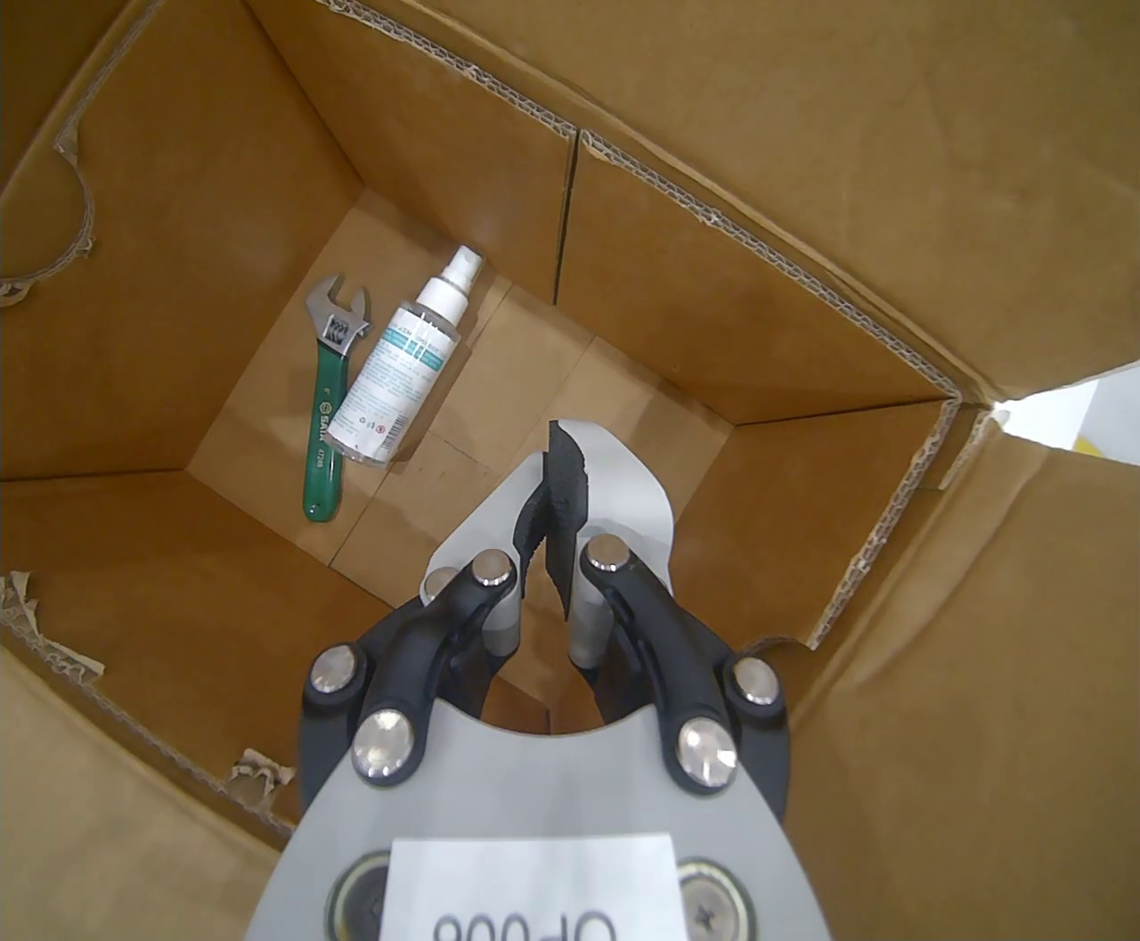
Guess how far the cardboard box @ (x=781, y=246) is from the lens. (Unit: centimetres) 12.1 cm.
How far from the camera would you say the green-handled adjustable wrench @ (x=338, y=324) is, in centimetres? 26.5 cm.
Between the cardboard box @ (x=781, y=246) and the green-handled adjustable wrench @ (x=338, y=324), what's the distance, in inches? 9.7 in.
